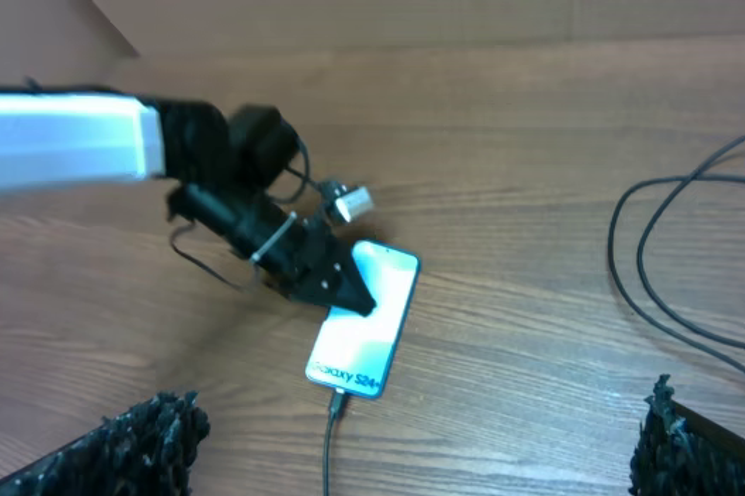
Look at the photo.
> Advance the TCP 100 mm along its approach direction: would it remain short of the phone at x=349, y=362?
yes
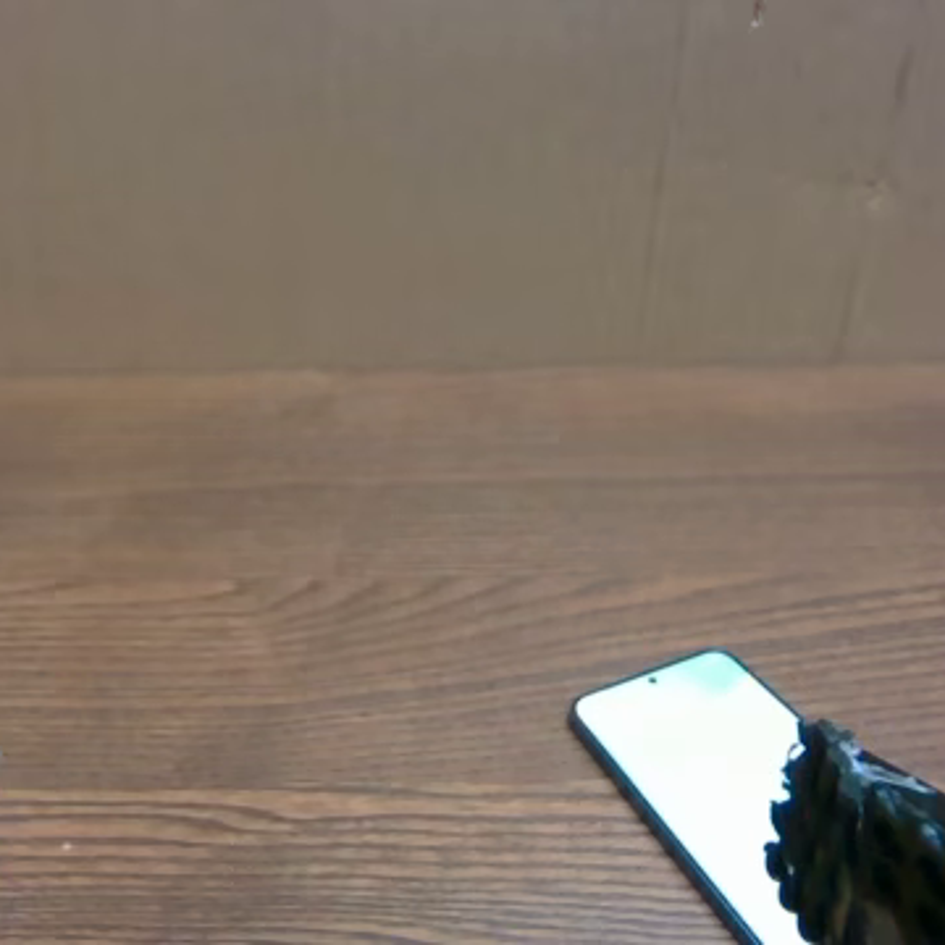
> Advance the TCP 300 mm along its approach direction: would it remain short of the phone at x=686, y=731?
no
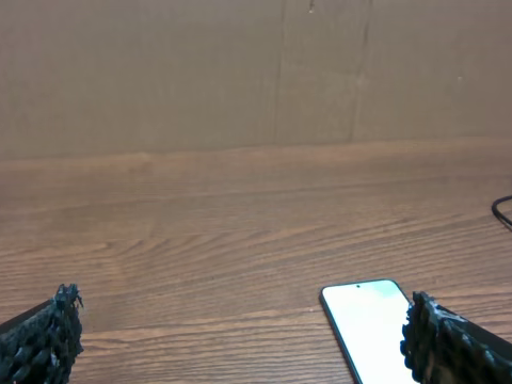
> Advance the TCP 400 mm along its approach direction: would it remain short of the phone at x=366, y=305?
no
